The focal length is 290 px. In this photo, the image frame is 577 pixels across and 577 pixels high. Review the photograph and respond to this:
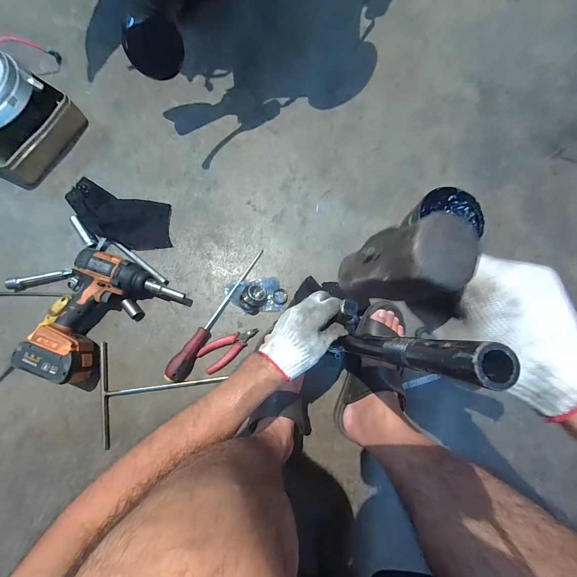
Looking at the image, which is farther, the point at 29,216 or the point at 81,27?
the point at 81,27

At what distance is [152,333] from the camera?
22.72 inches

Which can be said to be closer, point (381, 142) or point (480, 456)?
point (480, 456)

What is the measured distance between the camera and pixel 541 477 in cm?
55.0

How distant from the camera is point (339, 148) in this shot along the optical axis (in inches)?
25.93

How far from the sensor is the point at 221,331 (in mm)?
581

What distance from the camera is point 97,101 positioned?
2.216 ft

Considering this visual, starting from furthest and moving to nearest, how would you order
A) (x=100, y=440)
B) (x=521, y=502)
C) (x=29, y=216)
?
1. (x=29, y=216)
2. (x=100, y=440)
3. (x=521, y=502)

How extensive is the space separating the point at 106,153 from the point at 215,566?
2.566 feet

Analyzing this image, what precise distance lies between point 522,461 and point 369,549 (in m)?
0.338

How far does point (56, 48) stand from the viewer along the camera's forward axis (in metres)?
0.692

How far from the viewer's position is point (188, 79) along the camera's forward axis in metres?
0.690

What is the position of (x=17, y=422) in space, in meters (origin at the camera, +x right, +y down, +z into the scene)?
(-0.521, 0.259, 0.551)

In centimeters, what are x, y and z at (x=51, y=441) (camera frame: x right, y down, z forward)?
(-44.8, 28.9, 54.0)

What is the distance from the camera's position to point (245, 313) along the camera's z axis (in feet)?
1.921

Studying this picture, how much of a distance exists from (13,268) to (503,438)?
1.059m

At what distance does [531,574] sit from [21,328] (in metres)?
0.799

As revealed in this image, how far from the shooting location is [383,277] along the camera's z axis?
0.201 meters

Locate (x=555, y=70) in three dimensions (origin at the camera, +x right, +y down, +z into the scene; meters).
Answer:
(0.684, -0.558, 0.733)

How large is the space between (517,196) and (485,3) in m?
0.542

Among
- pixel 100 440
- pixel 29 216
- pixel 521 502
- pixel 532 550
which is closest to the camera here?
pixel 532 550

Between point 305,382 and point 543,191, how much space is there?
2.285ft
